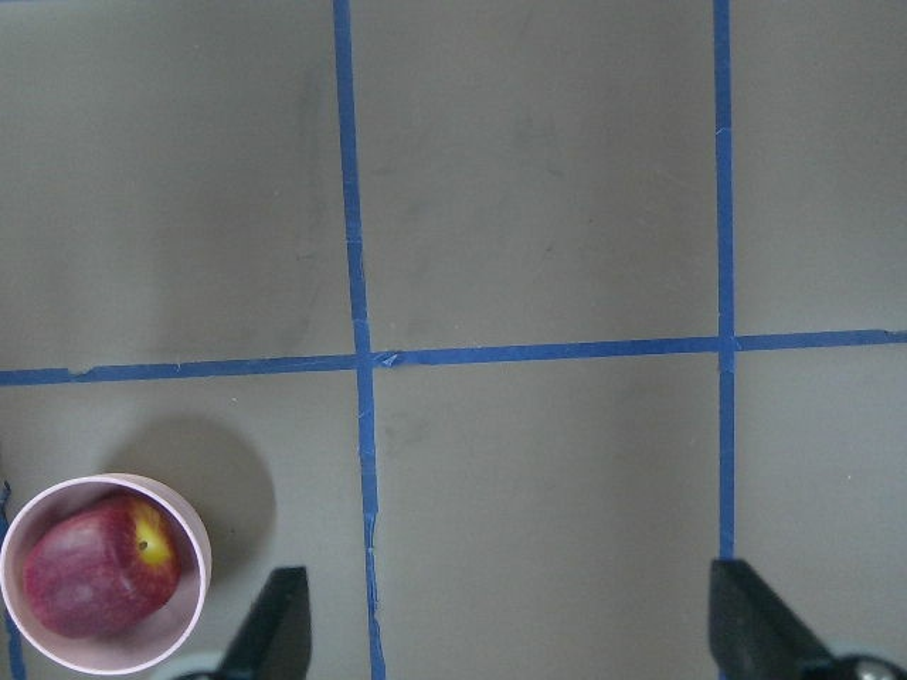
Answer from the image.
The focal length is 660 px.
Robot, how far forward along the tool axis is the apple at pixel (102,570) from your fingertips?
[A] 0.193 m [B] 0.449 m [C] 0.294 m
[A]
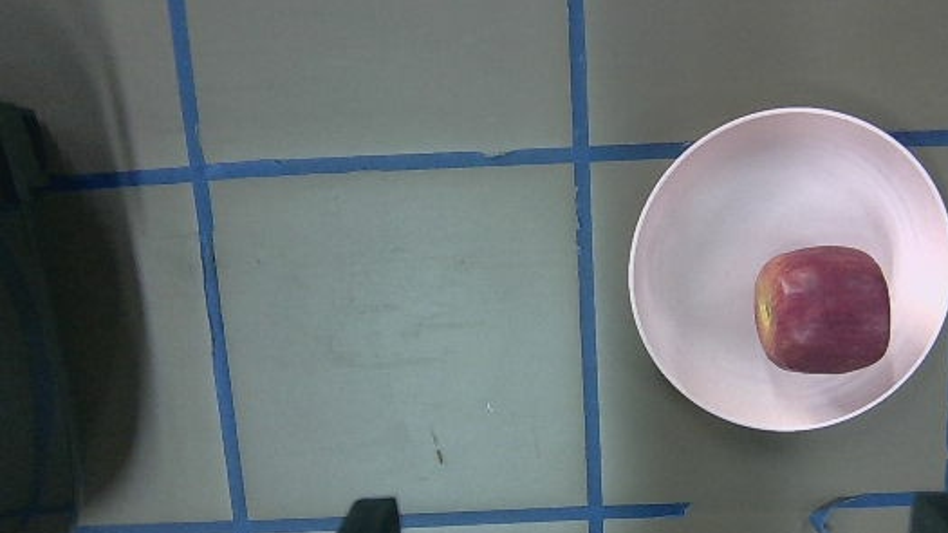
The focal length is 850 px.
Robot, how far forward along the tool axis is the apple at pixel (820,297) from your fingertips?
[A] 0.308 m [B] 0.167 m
[A]
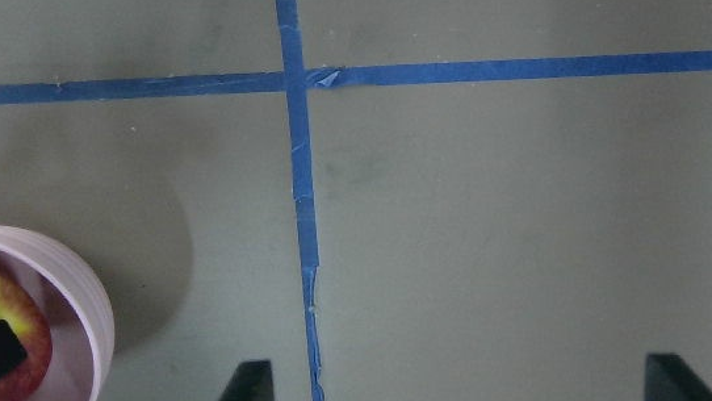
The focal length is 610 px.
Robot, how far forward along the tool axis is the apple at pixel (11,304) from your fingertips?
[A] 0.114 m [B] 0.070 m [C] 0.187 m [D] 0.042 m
[A]
